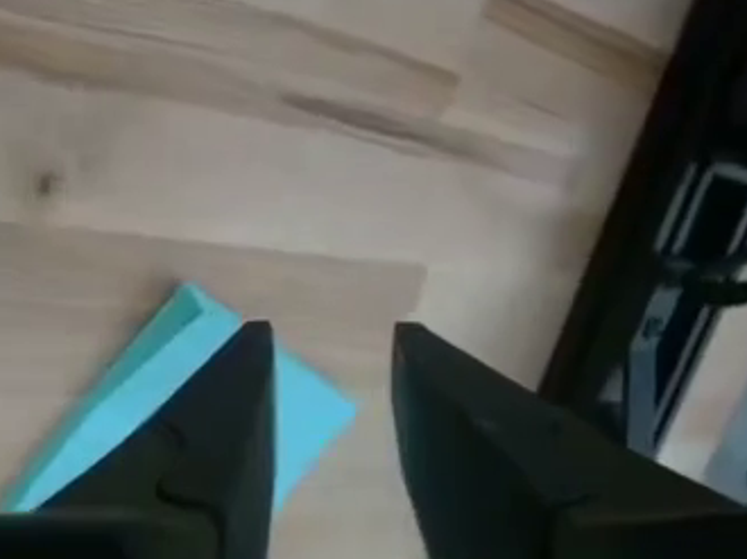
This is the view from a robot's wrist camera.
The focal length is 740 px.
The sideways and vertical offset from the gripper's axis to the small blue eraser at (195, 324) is 3.4 cm left and 3.4 cm down.
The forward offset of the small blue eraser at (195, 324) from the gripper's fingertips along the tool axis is 7.4 cm.
